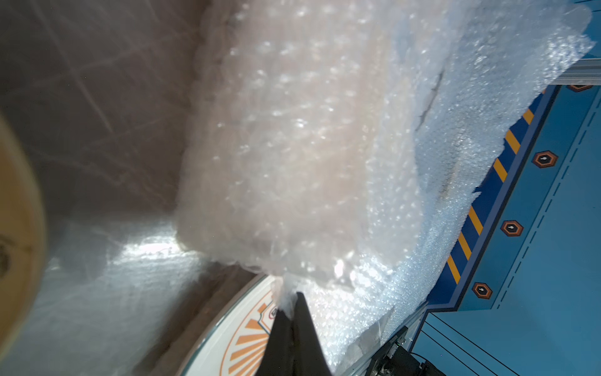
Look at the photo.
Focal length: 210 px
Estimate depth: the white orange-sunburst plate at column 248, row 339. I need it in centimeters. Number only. 15
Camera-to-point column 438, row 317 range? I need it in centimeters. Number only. 71
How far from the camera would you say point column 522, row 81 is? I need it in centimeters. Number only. 29
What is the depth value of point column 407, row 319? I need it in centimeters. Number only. 57
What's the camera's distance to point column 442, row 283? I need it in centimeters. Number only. 71
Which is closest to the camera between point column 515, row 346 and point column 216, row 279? point column 216, row 279
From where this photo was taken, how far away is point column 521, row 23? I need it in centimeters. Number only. 22
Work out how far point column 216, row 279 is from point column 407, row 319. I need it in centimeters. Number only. 64
